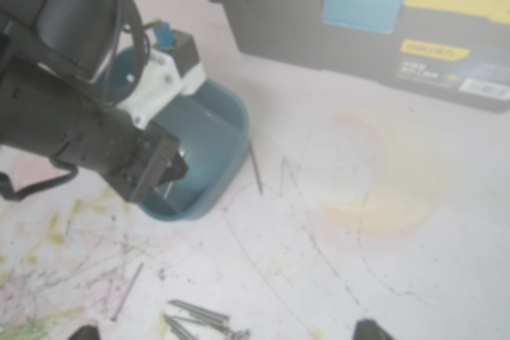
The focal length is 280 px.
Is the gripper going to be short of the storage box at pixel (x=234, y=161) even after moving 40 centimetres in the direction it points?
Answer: No
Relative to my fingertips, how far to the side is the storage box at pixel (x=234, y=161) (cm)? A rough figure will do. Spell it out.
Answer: Right one centimetre
